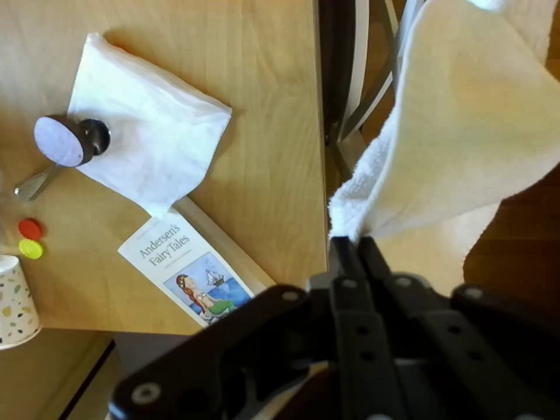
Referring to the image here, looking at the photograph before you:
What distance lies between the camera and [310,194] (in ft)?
1.630

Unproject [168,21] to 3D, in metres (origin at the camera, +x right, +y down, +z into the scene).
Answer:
(-0.113, -0.190, 0.433)

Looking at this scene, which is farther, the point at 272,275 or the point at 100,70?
the point at 272,275

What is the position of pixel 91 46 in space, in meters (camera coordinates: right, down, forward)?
(-0.193, -0.167, 0.439)

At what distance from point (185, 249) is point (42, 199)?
216mm

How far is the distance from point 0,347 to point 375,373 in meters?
0.676

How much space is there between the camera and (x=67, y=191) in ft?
1.807

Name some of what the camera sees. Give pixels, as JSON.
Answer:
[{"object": "white towel", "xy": [473, 128]}]

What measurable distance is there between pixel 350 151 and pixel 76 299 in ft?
1.534

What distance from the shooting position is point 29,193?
55.6 centimetres

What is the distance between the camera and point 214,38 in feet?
1.420

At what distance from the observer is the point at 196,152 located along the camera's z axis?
482mm

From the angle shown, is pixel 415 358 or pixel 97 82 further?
pixel 97 82

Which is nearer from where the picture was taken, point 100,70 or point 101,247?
point 100,70

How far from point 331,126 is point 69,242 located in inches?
17.00

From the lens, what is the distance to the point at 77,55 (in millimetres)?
465

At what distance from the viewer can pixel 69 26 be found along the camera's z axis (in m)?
0.451

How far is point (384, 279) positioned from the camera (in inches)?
5.21
